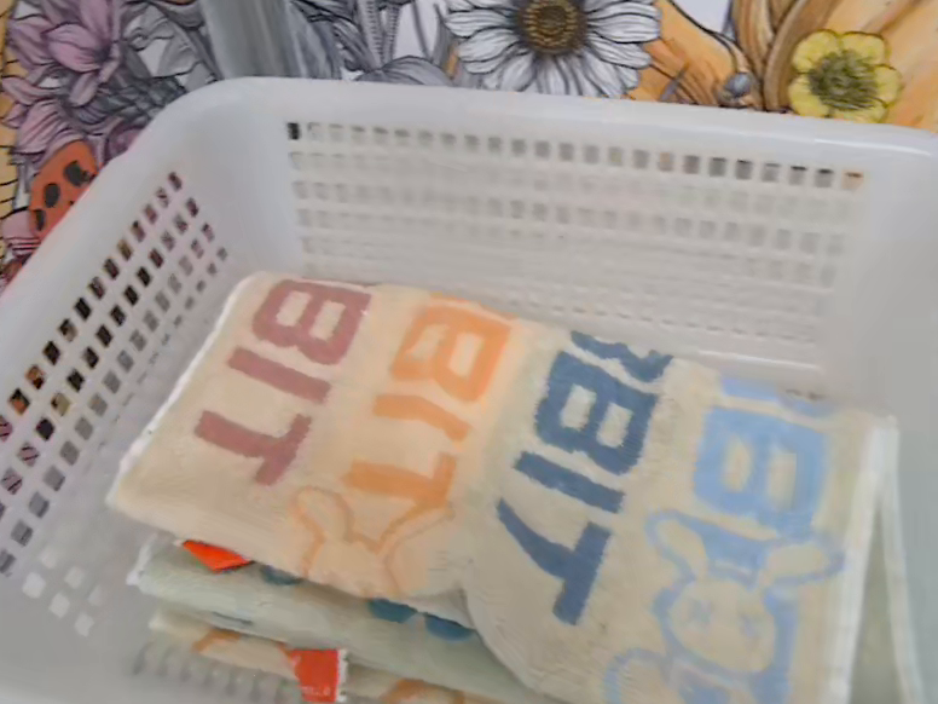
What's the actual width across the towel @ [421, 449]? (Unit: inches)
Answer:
I'd say 4.5 in.
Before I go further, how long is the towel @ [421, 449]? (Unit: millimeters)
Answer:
It measures roughly 247 mm.
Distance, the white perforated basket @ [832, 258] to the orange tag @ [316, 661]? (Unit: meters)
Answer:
Straight line: 0.252 m.
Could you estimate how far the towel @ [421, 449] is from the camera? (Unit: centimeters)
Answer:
Maybe 29.4 cm.
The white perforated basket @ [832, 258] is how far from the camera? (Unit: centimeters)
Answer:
About 34.3 cm from the camera.
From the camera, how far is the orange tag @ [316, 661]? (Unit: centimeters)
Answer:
That's 27.2 cm.
